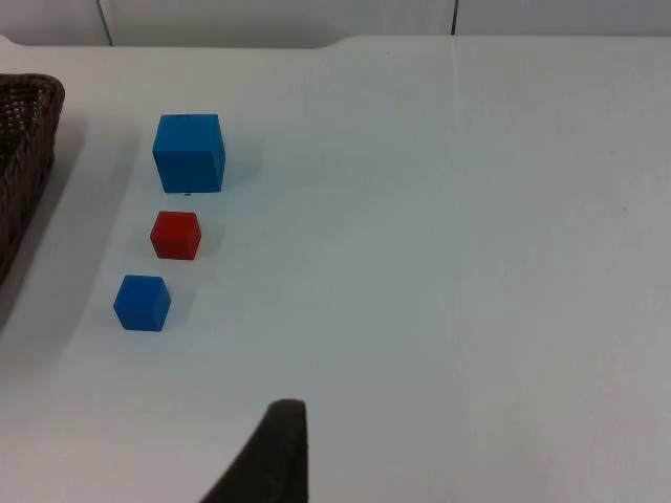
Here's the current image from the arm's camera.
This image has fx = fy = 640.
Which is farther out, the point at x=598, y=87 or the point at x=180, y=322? The point at x=598, y=87.
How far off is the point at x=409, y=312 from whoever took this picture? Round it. 48 centimeters.
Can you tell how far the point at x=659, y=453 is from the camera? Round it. 40 centimeters.
